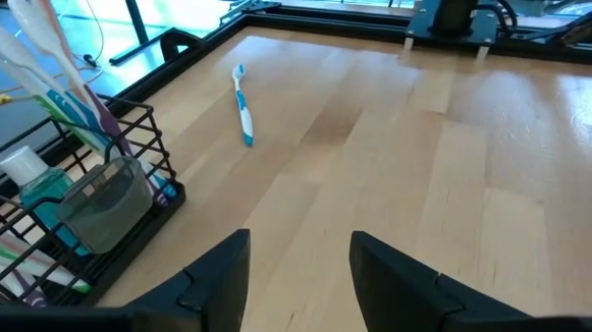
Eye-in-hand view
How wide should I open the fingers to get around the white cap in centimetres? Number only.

2.2

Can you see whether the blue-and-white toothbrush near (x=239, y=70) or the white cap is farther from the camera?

blue-and-white toothbrush

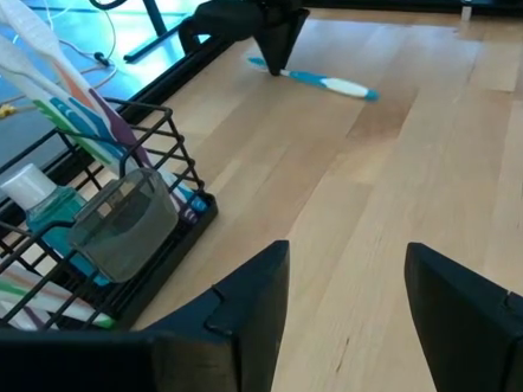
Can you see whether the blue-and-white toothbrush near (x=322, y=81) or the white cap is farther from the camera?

blue-and-white toothbrush

